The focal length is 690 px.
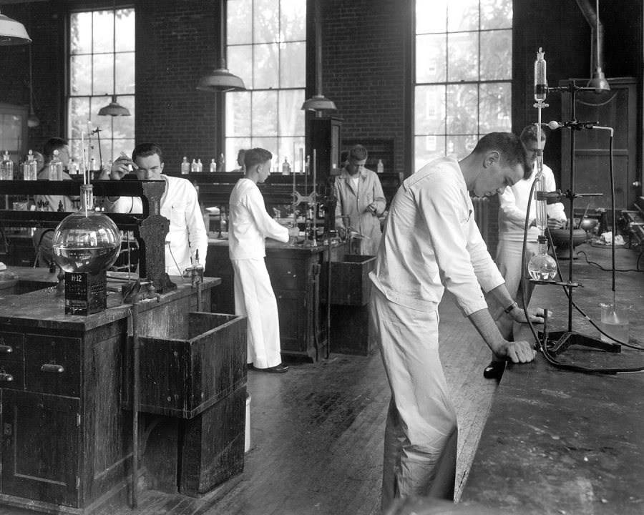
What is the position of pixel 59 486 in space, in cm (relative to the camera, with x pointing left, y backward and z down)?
(101, -266, 88)

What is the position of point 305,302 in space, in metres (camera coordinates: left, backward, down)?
(0.12, -5.26, 0.34)

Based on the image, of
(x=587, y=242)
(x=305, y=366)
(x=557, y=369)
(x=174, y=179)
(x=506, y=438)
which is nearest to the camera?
(x=506, y=438)

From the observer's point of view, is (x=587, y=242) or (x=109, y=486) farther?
(x=587, y=242)

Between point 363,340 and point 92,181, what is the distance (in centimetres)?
283

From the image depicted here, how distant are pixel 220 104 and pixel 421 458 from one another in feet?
29.8

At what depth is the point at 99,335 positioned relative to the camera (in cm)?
268

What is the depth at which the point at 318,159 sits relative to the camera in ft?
20.5

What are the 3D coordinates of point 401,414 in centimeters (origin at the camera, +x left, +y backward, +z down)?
(-28, -247, 56)

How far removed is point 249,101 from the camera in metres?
10.7

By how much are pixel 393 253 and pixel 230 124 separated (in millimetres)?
8728

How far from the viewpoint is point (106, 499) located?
275 centimetres

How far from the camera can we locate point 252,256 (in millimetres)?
4965

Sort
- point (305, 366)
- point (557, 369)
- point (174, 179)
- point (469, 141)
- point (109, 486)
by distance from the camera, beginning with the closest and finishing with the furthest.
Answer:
1. point (557, 369)
2. point (109, 486)
3. point (174, 179)
4. point (305, 366)
5. point (469, 141)

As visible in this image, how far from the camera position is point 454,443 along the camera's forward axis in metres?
2.49

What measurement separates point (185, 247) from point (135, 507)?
1905 mm

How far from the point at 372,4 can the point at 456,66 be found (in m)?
1.50

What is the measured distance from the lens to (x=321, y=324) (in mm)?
5535

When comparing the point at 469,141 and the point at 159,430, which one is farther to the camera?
the point at 469,141

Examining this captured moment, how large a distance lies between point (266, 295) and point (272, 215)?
4011 mm

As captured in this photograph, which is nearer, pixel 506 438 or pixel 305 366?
pixel 506 438

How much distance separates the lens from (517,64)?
945cm

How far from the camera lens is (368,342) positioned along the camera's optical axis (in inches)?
219
